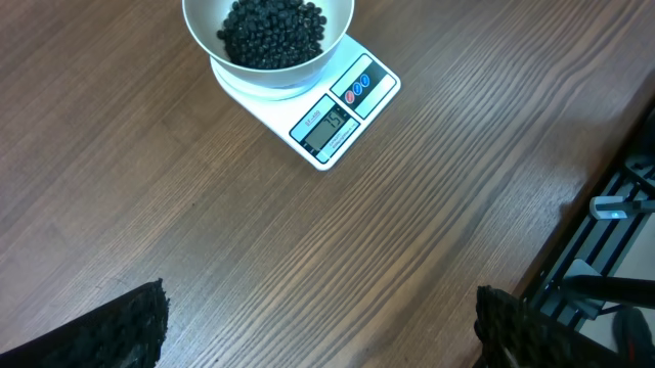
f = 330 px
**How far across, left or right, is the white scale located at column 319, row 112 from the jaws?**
Left by 1.0cm.

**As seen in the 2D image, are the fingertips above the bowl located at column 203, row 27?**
No.

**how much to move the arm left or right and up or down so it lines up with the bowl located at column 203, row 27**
Left by 13.0cm, up by 6.9cm.

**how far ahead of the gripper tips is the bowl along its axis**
30.7cm.

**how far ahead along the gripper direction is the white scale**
31.0cm.

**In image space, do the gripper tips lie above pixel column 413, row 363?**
Yes.

